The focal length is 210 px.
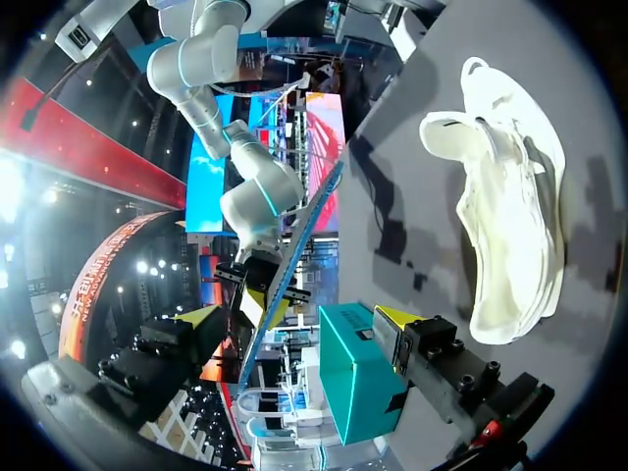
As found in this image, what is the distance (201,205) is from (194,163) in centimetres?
56.9

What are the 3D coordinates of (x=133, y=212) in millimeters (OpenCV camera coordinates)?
(-4162, -541, 3683)

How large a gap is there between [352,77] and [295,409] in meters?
7.217

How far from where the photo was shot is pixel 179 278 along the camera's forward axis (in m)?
5.359

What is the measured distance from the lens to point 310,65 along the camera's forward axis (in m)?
3.076

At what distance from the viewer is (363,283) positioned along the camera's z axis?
2.163 feet

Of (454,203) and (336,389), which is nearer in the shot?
(454,203)

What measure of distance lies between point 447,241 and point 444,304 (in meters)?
0.108

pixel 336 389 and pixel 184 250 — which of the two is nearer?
pixel 336 389

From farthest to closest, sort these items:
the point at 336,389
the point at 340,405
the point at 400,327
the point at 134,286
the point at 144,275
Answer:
the point at 144,275
the point at 134,286
the point at 336,389
the point at 340,405
the point at 400,327

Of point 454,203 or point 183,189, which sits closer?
point 454,203

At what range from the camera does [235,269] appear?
0.261 metres

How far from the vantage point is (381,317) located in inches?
3.47

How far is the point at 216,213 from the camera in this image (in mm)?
2256

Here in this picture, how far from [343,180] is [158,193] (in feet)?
15.322

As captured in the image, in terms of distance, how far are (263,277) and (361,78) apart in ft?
9.724

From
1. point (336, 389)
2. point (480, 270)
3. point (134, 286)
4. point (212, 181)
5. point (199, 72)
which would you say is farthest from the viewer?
point (134, 286)

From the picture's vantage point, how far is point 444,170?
279 mm

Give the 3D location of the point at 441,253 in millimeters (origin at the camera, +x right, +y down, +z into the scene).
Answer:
(229, 32, 302)

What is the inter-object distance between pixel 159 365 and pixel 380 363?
391 mm

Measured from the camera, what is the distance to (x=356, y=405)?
31.0 cm

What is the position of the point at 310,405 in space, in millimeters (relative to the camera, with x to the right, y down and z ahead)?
(82, 4266, 3893)

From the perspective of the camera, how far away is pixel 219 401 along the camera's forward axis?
4.987 meters
